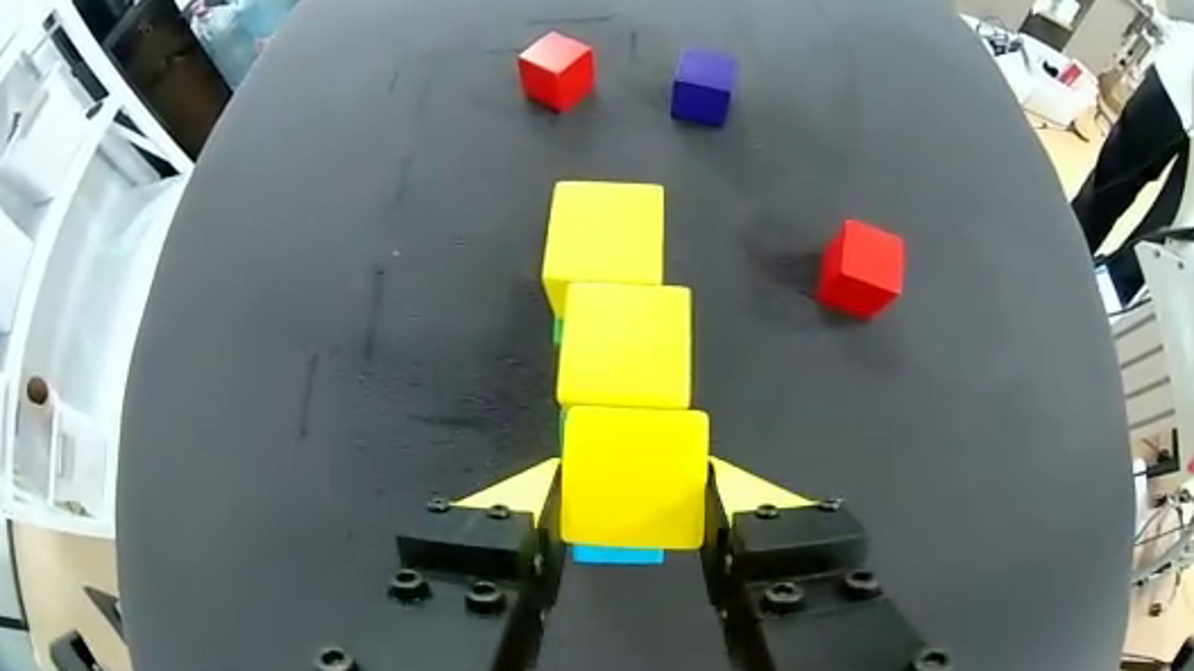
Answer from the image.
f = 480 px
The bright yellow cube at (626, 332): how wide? 30 mm
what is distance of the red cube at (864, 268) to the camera 191 mm
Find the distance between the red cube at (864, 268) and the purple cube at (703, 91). 123 mm
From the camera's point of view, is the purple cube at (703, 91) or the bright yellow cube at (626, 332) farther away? The purple cube
